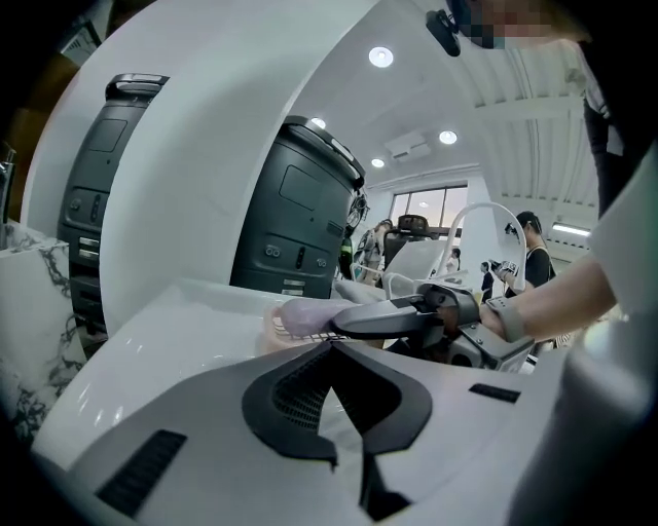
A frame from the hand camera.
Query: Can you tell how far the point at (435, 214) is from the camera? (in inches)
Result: Roughly 214.3 inches.
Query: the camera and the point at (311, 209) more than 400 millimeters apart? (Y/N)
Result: Y.
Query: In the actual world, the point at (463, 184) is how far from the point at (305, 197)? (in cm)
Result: They're about 712.6 centimeters apart.
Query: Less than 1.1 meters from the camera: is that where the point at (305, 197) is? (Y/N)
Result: Y.
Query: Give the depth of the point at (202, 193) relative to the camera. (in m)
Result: Close to 0.156 meters.
